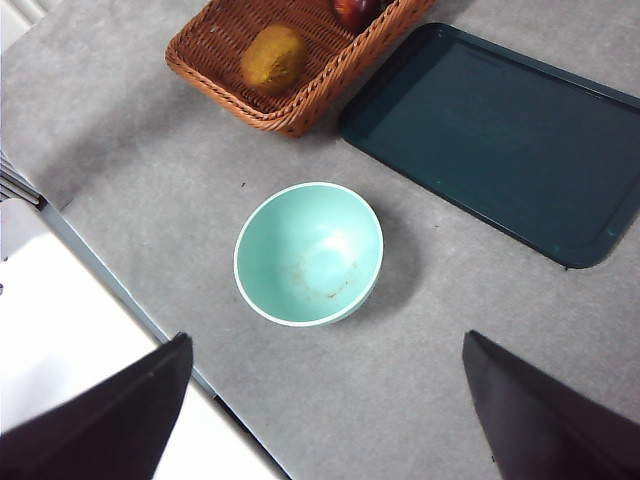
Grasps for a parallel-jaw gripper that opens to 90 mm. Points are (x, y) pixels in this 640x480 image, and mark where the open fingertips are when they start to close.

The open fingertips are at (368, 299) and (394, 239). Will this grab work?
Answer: No

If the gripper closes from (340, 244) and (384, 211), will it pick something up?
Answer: Yes

